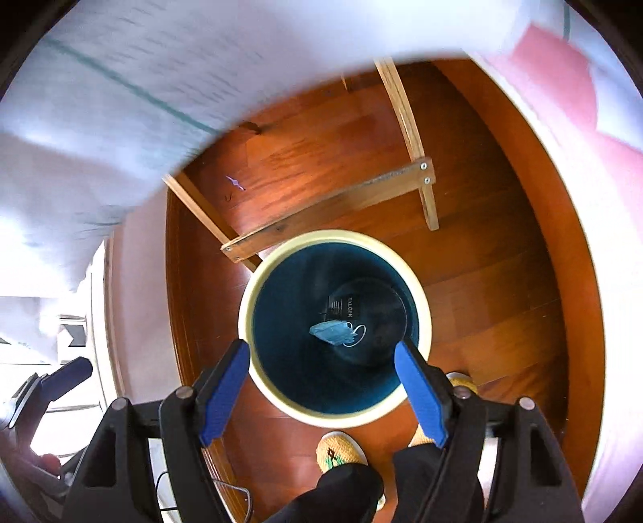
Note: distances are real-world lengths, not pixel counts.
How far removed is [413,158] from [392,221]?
17.1 centimetres

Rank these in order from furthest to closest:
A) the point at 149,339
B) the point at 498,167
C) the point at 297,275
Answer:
the point at 149,339
the point at 498,167
the point at 297,275

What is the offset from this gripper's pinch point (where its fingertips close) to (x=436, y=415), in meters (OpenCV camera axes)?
(0.038, 0.010, -0.062)

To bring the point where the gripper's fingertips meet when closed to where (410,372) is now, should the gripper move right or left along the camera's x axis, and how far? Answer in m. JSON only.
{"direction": "right", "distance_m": 0.037}

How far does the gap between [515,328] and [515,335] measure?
0.015 m

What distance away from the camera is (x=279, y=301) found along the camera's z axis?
37.8 centimetres

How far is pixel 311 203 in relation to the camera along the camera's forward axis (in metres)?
0.401

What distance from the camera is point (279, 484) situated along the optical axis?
541 millimetres

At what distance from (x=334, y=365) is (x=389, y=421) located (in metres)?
0.189

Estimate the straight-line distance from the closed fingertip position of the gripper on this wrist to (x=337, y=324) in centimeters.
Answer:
32.6

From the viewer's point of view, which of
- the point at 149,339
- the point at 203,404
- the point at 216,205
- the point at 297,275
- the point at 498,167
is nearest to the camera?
the point at 203,404

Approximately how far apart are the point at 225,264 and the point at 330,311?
0.355 m

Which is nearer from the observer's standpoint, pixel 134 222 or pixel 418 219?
pixel 418 219

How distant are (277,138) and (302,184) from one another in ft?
0.678

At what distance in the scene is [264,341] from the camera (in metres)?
0.342

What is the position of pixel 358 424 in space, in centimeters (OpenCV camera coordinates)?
(4.2, 16.9, 24.5)

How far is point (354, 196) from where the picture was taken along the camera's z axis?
1.270 ft

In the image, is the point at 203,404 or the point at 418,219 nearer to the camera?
the point at 203,404

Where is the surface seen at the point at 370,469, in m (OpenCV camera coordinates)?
(0.106, 0.423, 0.412)

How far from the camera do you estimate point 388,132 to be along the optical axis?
0.543 metres

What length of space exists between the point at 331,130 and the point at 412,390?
26.84 inches

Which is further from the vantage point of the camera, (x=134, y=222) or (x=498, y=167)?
(x=134, y=222)

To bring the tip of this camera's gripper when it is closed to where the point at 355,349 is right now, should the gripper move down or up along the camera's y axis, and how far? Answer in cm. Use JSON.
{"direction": "down", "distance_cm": 10.9}

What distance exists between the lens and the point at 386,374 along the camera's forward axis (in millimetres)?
369

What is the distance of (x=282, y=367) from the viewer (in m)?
0.350

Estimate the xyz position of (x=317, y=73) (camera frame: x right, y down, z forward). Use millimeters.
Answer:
(-2, -68, 62)

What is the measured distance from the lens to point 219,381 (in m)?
0.083
